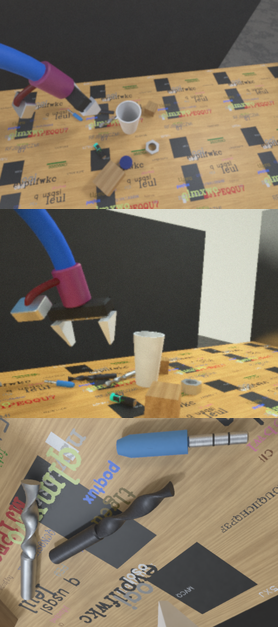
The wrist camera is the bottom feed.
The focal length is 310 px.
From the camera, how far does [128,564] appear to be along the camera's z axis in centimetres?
23.8

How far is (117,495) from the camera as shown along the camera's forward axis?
198mm

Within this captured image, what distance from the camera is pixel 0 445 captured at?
18.6 centimetres

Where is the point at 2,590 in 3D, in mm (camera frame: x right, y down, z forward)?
(-128, 64, 286)

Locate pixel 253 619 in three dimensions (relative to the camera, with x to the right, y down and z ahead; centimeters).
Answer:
(25.6, 21.5, 69.0)

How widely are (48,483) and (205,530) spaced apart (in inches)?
4.25

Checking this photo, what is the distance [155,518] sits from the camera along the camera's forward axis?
0.675 feet

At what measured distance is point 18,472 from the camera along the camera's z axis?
0.20m

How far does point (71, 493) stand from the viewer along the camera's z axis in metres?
0.20

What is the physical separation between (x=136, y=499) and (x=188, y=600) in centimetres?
11.0

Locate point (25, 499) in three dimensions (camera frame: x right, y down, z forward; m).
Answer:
(-0.078, -0.015, 0.211)

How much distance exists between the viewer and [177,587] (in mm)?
248

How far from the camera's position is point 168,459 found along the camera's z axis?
0.579 feet

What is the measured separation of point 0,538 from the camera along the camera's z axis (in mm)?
240
